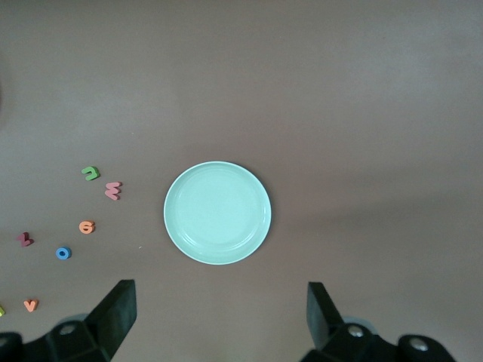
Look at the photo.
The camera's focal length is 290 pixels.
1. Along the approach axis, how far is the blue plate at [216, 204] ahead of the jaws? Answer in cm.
39.2
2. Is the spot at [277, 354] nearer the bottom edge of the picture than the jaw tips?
yes
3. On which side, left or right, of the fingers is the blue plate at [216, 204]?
left
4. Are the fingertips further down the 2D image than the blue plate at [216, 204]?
yes
